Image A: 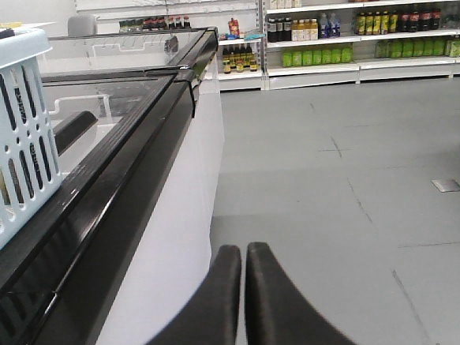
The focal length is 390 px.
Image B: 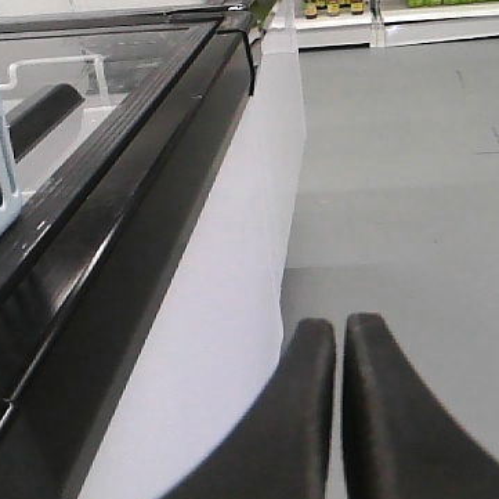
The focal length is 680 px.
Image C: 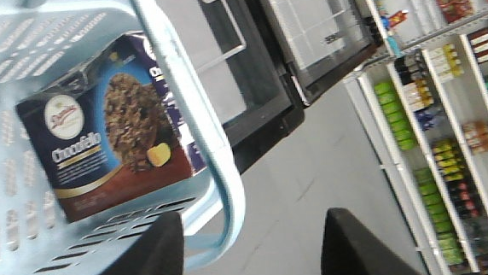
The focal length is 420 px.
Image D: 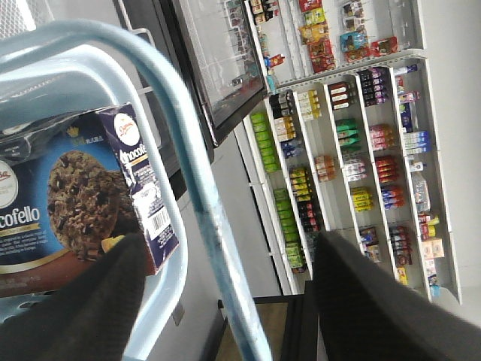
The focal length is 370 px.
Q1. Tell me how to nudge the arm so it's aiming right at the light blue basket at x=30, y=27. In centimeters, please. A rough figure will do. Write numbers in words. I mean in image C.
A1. fifteen centimetres to the left, then three centimetres up

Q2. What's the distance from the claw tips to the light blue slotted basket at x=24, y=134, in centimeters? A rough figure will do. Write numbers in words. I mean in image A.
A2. twenty-nine centimetres

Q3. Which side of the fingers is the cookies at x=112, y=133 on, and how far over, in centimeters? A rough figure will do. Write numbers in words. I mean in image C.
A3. eleven centimetres to the left

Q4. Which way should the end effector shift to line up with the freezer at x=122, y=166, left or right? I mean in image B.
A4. left

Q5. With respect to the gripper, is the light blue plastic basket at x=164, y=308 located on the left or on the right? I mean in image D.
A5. left

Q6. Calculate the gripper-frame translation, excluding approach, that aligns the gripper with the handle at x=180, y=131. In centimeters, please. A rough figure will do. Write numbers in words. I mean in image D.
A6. two centimetres to the left, then four centimetres up

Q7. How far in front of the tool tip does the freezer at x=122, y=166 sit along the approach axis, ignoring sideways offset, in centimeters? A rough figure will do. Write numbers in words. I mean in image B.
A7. thirty-four centimetres

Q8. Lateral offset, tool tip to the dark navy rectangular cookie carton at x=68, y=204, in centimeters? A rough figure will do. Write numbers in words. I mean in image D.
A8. eleven centimetres to the left

